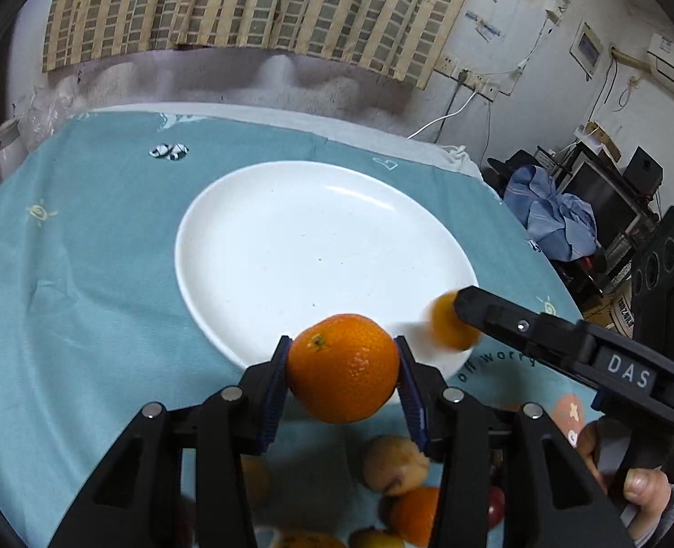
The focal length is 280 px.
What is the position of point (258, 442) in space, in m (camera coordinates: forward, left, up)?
(0.062, 0.021, -0.045)

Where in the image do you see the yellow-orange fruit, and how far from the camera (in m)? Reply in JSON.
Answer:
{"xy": [448, 321], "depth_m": 0.139}

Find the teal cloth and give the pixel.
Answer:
[95, 265]

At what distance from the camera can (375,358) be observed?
92 millimetres

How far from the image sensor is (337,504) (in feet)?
0.39

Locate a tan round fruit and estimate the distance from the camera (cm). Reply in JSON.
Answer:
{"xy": [394, 463], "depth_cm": 12.3}

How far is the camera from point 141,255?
182 mm

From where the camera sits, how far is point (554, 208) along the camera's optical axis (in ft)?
2.70

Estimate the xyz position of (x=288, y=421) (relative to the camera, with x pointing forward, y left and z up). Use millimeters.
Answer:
(145, 29, -87)

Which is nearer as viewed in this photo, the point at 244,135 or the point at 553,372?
the point at 553,372

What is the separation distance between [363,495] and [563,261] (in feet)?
3.23

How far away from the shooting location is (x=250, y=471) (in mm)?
106

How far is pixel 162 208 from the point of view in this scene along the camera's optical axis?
0.22 metres

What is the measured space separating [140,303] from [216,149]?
23.1 cm

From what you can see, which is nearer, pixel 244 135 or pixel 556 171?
pixel 244 135

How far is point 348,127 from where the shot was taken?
48.2 centimetres

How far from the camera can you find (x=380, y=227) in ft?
0.94

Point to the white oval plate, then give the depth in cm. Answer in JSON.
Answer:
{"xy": [297, 238], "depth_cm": 24.2}

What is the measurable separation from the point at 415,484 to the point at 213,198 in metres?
0.25

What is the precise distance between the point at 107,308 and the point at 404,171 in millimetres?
423

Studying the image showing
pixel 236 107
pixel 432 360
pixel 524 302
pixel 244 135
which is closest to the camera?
pixel 432 360
